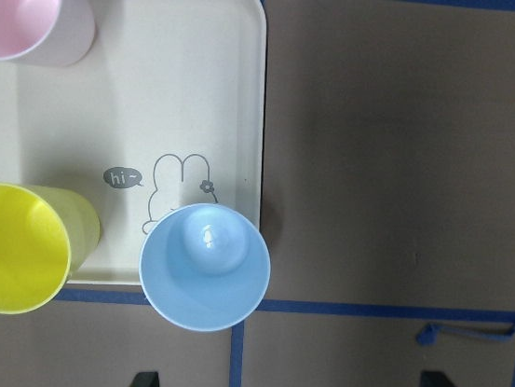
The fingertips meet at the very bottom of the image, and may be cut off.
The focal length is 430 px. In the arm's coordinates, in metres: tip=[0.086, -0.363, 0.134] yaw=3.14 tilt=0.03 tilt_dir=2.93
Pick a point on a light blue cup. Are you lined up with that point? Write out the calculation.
Light blue cup: at (203, 265)
Going straight down, the gripper lands at: (271, 273)
Gap right in the image ≈ -0.052 m
Gap up in the image ≈ 0.010 m
Image right, in the arm's axes = (cos(yaw), sin(yaw)) = (cos(3.14), sin(3.14)) = (-1.000, 0.002)
Image up, in the arm's axes = (-sin(yaw), cos(yaw)) = (-0.002, -1.000)
Move = gap right * image right + gap up * image up = -0.052 * (-1.000, 0.002) + 0.010 * (-0.002, -1.000) = (0.052, -0.010) m
Target = tip + move = (0.086, -0.363) + (0.052, -0.010) = (0.138, -0.373) m
Length of the move = sqrt(0.052^2 + (-0.010)^2) = 0.053 m
Lined up (within 0.02 m)? 0.053 >= 0.02, so no
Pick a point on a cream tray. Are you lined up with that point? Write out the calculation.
Cream tray: at (193, 103)
Going straight down, the gripper lands at: (271, 273)
Gap right in the image ≈ -0.054 m
Gap up in the image ≈ 0.128 m
Image right, in the arm's axes = (cos(yaw), sin(yaw)) = (cos(3.14), sin(3.14)) = (-1.000, 0.002)
Image up, in the arm's axes = (-sin(yaw), cos(yaw)) = (-0.002, -1.000)
Move = gap right * image right + gap up * image up = -0.054 * (-1.000, 0.002) + 0.128 * (-0.002, -1.000) = (0.054, -0.128) m
Target = tip + move = (0.086, -0.363) + (0.054, -0.128) = (0.140, -0.491) m
Length of the move = sqrt(0.054^2 + (-0.128)^2) = 0.139 m
Lined up (within 0.02 m)? 0.139 >= 0.02, so no
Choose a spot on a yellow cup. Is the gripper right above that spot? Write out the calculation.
Yellow cup: at (16, 247)
Going straight down, the gripper lands at: (271, 273)
Gap right in the image ≈ -0.176 m
Gap up in the image ≈ 0.031 m
Image right, in the arm's axes = (cos(yaw), sin(yaw)) = (cos(3.14), sin(3.14)) = (-1.000, 0.002)
Image up, in the arm's axes = (-sin(yaw), cos(yaw)) = (-0.002, -1.000)
Move = gap right * image right + gap up * image up = -0.176 * (-1.000, 0.002) + 0.031 * (-0.002, -1.000) = (0.176, -0.031) m
Target = tip + move = (0.086, -0.363) + (0.176, -0.031) = (0.262, -0.394) m
Length of the move = sqrt(0.176^2 + (-0.031)^2) = 0.179 m
Lined up (within 0.02 m)? 0.179 >= 0.02, so no
